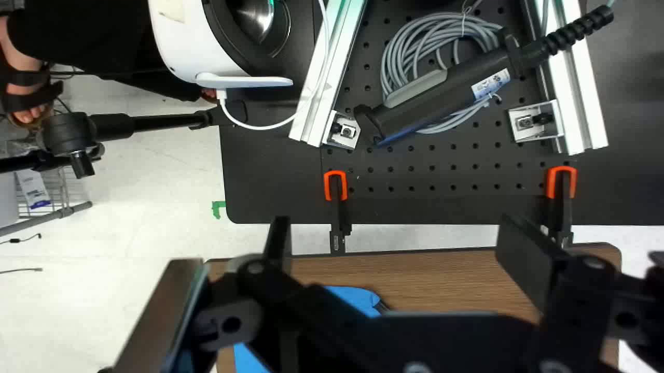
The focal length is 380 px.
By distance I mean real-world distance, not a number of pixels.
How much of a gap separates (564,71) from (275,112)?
34.3 centimetres

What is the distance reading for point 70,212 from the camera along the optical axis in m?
1.494

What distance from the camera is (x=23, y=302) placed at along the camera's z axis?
65.97 inches

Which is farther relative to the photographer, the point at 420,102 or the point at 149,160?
the point at 149,160

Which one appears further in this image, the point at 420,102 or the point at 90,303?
the point at 90,303

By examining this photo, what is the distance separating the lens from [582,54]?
16.04 inches

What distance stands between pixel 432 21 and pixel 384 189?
0.685ft

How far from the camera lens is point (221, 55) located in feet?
1.384

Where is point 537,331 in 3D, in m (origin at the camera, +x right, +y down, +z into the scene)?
(0.042, 0.029, 0.077)

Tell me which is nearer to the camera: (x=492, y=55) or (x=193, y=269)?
(x=193, y=269)

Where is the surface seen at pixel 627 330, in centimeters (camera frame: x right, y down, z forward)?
(8.7, 4.2, 11.3)

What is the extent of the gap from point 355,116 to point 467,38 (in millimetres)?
159

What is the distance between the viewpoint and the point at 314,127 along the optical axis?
1.566ft

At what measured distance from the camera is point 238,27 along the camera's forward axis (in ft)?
1.401

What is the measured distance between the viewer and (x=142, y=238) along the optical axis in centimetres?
153.9

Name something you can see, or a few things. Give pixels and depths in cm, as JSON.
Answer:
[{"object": "perforated black plate", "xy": [425, 158], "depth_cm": 48.2}]

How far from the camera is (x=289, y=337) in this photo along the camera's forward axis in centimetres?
9.4

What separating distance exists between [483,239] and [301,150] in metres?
0.722
